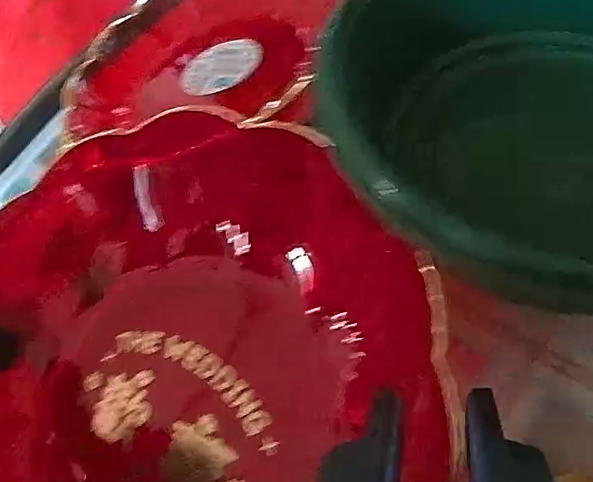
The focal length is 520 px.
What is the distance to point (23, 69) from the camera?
523 mm

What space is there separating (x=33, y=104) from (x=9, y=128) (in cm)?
2.3

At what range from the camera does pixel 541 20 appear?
7.84 inches

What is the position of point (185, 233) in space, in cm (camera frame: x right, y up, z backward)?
(-4.5, 0.3, -20.7)

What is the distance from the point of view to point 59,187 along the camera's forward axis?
0.201m

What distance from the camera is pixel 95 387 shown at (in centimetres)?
19.1

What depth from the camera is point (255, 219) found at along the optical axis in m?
0.194

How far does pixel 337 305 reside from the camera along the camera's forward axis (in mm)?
171

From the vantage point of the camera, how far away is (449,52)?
20.5 centimetres

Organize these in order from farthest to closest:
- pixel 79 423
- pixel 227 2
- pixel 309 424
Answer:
pixel 227 2
pixel 79 423
pixel 309 424

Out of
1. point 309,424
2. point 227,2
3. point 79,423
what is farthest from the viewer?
point 227,2

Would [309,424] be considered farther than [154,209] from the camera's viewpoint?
No

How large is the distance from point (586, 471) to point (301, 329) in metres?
0.105

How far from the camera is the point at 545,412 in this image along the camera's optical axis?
13.8 cm

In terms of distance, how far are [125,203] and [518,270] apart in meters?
0.162

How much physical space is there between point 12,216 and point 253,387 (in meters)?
0.123

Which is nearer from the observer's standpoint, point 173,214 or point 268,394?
point 268,394

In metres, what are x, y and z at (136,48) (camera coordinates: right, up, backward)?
(-0.099, 0.111, -0.280)

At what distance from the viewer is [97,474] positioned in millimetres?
173

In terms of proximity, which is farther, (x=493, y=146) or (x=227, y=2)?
(x=227, y=2)

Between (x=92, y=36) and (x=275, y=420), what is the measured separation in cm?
55.6

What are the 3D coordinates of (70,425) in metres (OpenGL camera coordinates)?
(-0.094, -0.069, -0.184)

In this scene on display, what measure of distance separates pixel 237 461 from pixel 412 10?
0.589 ft
